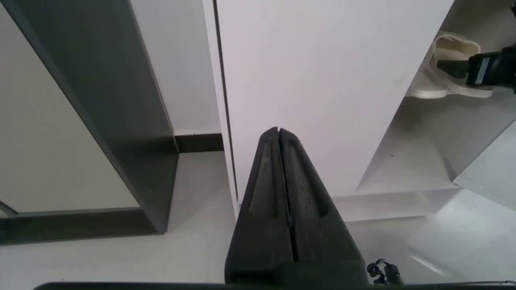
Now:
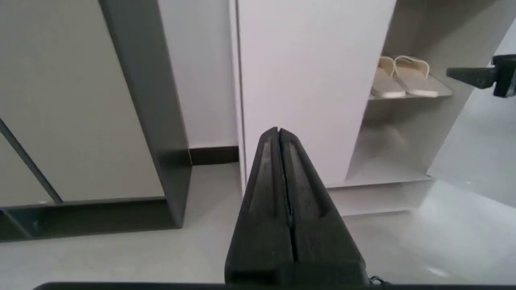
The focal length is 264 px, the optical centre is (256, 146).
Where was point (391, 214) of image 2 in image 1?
[403, 218]
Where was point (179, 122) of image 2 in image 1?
[159, 109]
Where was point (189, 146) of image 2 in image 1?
[174, 133]
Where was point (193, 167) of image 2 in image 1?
[181, 156]
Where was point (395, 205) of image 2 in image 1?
[409, 208]
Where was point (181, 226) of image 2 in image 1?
[164, 230]
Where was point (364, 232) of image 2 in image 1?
[372, 240]
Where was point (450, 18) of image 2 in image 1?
out of view
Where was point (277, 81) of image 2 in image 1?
[277, 80]
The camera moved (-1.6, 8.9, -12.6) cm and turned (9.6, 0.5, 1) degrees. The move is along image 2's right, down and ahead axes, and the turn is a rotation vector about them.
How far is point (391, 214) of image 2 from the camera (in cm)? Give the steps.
In image 1: (403, 218)
Lens distortion: small
Without the rotation = (403, 218) rotated by (-9.6, -0.5, -1) degrees = (411, 265)
Disparity in y = 265 - 214 = 51 px
Pixels from centre = 265 - 146 = 119 px
Depth = (focal length * move down - pixels from centre * move ahead) / disparity = (264 * 8.9 - 119 * (-12.6)) / 51 = (2349.6 - (-1499.4)) / 51 = 3849 / 51 = 75.5 cm
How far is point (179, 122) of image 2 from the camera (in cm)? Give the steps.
In image 1: (159, 109)
Lens distortion: small
Without the rotation = (159, 109) rotated by (-9.6, -0.5, -1) degrees = (157, 155)
Disparity in y = 155 - 122 = 33 px
Pixels from centre = 155 - 146 = 9 px
Depth = (focal length * move down - pixels from centre * move ahead) / disparity = (264 * 8.9 - 9 * (-12.6)) / 33 = (2349.6 - (-113.4)) / 33 = 2463 / 33 = 74.6 cm
